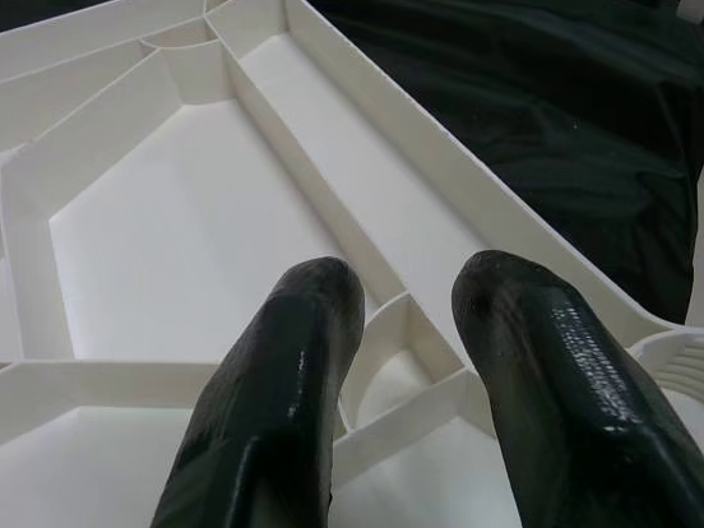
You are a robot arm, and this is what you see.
[request] Which is farther out, pixel (292, 406) or pixel (523, 208)?
[reply] pixel (523, 208)
[request] From the viewpoint of this shot, is pixel (64, 296) under 9 centimeters away? True or false?
[reply] false
[request] Between pixel (327, 421) and pixel (425, 181), how much farther out is the latter? Use centimeters.
[reply] ~12.8 centimeters
[request] When you look at this photo, can you tell me which of the two, pixel (541, 338) or pixel (142, 68), is positioned farther away from the camera that took it?
[reply] pixel (142, 68)
[request] How distant is pixel (64, 296) from pixel (142, 68)? Use centimeters.
[reply] ~10.9 centimeters
[request] Between pixel (327, 421) and pixel (425, 181), what's the distance? Use centimeters.
[reply] ~14.1 centimeters
